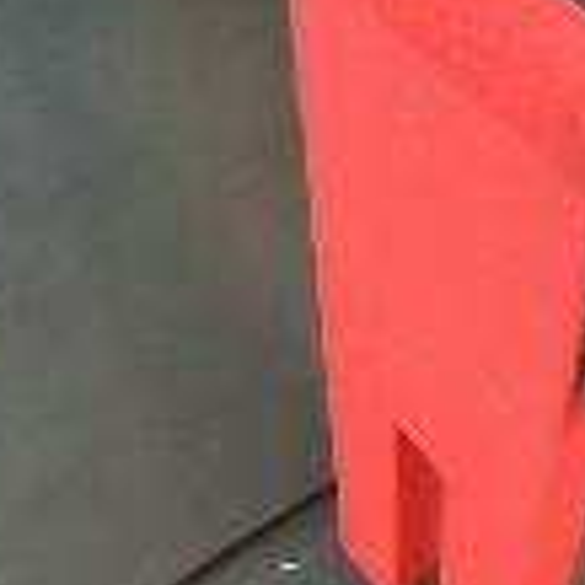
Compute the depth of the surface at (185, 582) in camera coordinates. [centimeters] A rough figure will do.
~25 cm

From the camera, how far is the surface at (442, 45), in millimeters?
~132 mm

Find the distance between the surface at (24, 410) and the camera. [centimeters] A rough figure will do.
~23 cm

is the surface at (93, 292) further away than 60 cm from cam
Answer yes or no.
no

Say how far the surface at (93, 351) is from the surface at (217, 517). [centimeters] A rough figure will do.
~5 cm

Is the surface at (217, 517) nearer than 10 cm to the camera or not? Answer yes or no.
no

